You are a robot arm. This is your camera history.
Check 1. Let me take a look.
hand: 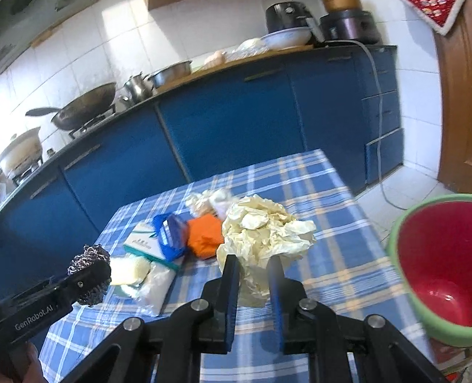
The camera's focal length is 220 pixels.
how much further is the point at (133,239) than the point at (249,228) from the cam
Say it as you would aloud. Seven inches.
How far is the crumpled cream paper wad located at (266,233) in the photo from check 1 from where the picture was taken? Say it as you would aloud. Five inches.
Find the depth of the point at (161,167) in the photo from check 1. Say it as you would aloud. Twenty-eight inches.
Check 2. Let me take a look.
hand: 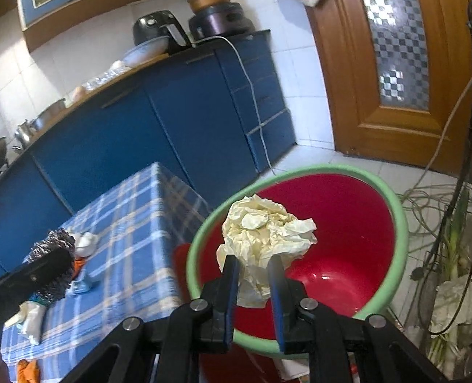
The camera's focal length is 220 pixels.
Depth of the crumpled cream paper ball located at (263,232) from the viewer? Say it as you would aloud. Five inches.
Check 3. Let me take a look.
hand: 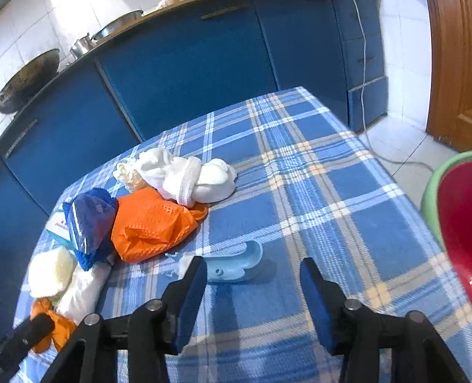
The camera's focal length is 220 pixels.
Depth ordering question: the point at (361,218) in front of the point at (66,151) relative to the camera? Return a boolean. True
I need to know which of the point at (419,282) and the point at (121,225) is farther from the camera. The point at (121,225).
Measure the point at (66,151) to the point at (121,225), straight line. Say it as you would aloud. Nineteen inches.
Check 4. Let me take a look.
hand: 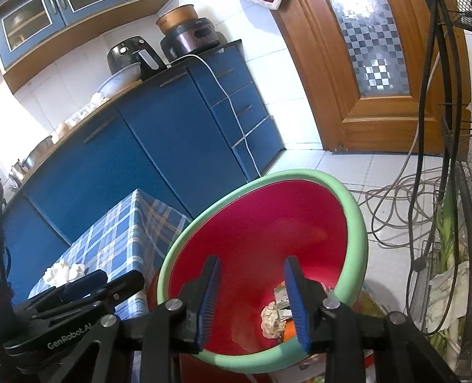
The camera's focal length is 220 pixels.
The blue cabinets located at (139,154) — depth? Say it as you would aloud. Thirty-two inches.
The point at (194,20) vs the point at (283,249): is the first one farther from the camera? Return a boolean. True
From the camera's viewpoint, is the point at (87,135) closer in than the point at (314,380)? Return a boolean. False
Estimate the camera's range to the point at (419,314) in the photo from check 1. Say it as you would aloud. Six inches.
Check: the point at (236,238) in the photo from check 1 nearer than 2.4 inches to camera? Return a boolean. False
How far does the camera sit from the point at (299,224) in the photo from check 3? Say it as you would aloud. Six inches.
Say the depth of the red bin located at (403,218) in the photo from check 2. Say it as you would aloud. Six inches.
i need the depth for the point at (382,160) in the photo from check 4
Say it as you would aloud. Thirty-eight inches.
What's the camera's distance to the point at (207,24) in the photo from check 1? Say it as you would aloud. Thirty-eight inches.
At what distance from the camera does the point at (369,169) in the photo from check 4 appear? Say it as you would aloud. Thirty-eight inches.
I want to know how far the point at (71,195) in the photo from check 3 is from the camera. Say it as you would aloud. Fifteen inches.
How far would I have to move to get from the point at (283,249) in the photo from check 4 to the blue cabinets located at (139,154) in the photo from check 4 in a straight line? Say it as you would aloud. Twenty-seven inches.
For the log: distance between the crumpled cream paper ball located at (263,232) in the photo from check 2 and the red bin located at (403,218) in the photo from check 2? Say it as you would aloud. Six inches.
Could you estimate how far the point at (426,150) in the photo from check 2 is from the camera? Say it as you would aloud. Thirty-one inches.
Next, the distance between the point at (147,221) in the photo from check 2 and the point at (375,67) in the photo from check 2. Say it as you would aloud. Forty-two inches.
